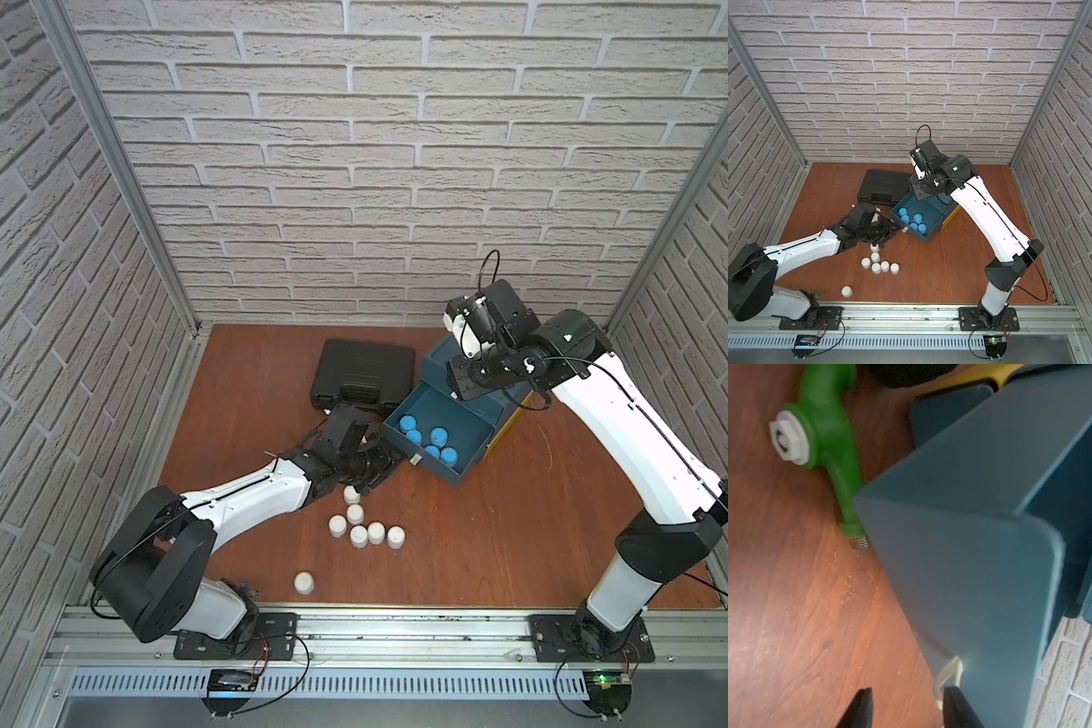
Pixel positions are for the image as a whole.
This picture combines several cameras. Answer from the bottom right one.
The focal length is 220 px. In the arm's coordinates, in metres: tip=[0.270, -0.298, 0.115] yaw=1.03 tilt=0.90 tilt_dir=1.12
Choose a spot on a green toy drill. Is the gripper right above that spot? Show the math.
Green toy drill: pixel (831, 443)
Spot straight below the gripper: (796, 609)
Gap right in the picture ≈ 0.028 m
Gap up in the picture ≈ 0.096 m
Picture right, in the arm's axes = (cos(yaw), sin(yaw)) = (cos(1.03), sin(1.03)) = (0.515, 0.857)
Picture up, in the arm's axes = (-sin(yaw), cos(yaw)) = (-0.857, 0.515)
Move = gap right × picture right + gap up × picture up = 0.028 × (0.515, 0.857) + 0.096 × (-0.857, 0.515) = (-0.068, 0.073) m
Goal = tip + move = (0.270, -0.298) + (-0.068, 0.073) = (0.202, -0.225) m
Length of the move = √((-0.068)² + 0.073²) = 0.100 m
Lined up (within 0.02 m)? 0.100 ≥ 0.02, so no
